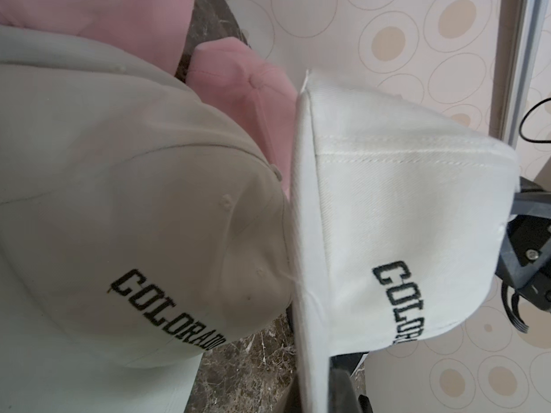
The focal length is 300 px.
1. Quick sanity check: the point at 491,325 more than 1.1m out from the camera?
no
2. Depth of the point at 186,228 from the viewer in m?
0.160m
3. For this image, determine the depth of the point at 15,297. [m]
0.141m
4. What's the range from the camera to the point at 151,294 in m?
0.156m
